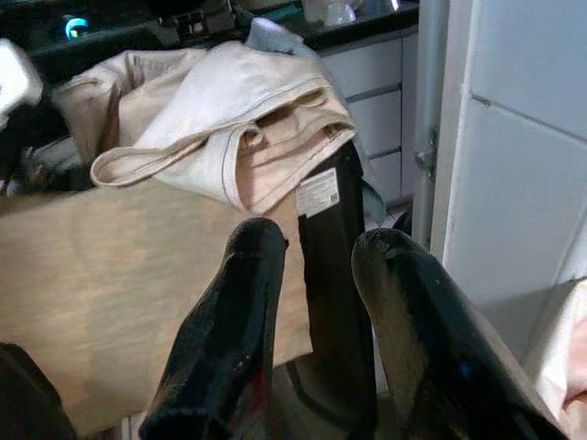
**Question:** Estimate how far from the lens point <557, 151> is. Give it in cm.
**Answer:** 23.4

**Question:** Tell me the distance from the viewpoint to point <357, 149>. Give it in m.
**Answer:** 0.399

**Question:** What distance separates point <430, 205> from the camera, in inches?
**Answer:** 15.1

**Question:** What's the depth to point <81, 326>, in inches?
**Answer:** 14.7

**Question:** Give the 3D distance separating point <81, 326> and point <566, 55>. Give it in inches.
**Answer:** 17.7

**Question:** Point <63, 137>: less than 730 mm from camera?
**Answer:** Yes

